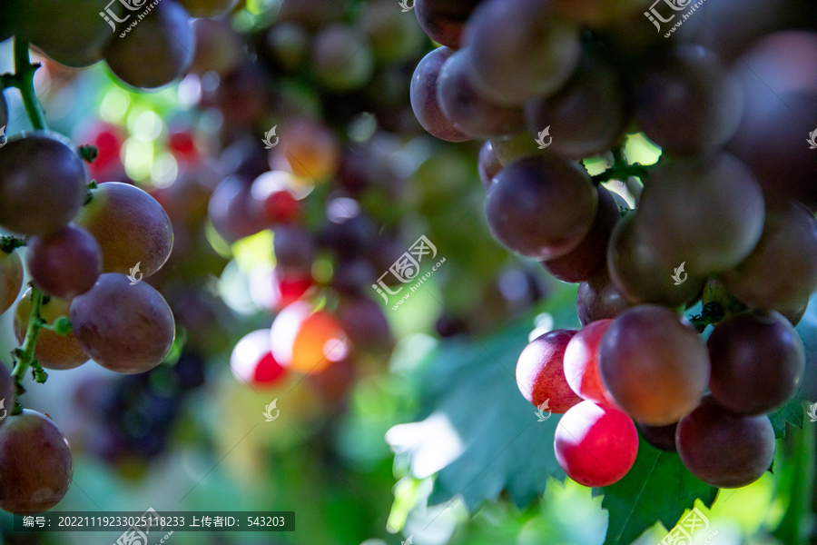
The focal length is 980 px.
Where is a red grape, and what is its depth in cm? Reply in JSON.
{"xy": [595, 444], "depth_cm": 19.1}
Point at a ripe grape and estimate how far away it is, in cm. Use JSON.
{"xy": [702, 213], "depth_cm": 16.2}
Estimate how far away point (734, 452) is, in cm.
18.4
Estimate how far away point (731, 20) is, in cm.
16.3
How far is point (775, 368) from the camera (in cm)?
17.6
